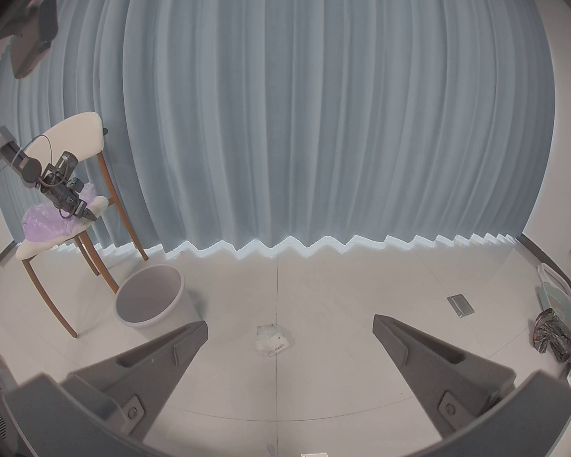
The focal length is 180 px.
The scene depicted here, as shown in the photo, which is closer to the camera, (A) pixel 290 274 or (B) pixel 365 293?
(B) pixel 365 293

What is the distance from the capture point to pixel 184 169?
69.1 centimetres

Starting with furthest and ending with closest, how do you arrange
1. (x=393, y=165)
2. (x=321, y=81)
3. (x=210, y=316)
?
(x=393, y=165), (x=210, y=316), (x=321, y=81)

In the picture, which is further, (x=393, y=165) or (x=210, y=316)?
(x=393, y=165)

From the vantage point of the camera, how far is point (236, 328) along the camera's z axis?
0.561 metres

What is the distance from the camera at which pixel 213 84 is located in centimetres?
52.6

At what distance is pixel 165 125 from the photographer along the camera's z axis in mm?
632

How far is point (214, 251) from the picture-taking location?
0.933 m

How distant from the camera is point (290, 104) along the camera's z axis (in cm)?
61.4

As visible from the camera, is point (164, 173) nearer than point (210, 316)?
No

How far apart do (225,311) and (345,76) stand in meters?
0.994

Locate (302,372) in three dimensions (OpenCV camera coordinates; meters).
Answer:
(0.048, 0.424, 0.434)

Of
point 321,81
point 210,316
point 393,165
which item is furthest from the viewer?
point 393,165

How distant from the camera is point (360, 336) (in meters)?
0.520

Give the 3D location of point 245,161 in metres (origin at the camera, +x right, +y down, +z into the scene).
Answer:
(-0.175, -0.290, 0.746)

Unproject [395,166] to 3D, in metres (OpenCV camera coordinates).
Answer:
(0.485, -0.279, 0.698)

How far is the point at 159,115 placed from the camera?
0.630 metres

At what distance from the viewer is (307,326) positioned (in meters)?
0.571

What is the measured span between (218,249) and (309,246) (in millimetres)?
488

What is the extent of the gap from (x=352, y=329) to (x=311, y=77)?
0.903 meters

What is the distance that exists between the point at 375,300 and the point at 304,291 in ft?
0.967

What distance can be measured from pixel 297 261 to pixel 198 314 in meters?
0.493

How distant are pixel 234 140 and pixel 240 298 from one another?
63.3 centimetres
